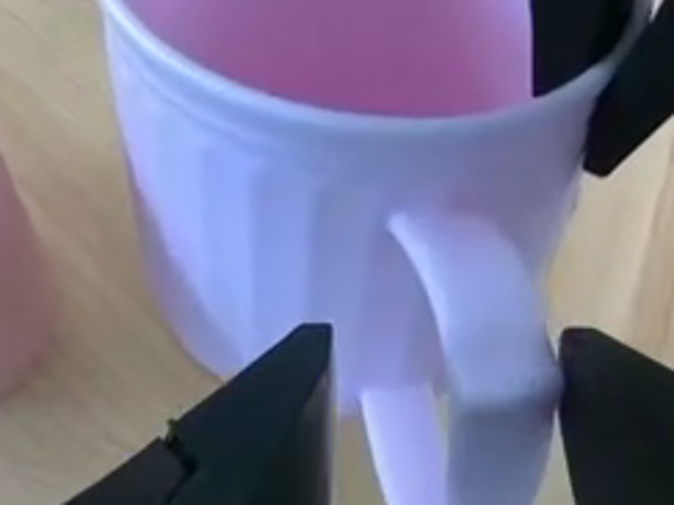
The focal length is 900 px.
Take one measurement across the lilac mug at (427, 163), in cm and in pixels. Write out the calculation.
True size ≈ 6.3 cm
Endpoints: (142, 218), (585, 134)
Size in the image = √((585 − 142)² + (218 − 134)²) = 451 px
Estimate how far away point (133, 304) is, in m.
0.236
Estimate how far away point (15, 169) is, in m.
0.241
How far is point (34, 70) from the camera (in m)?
0.249
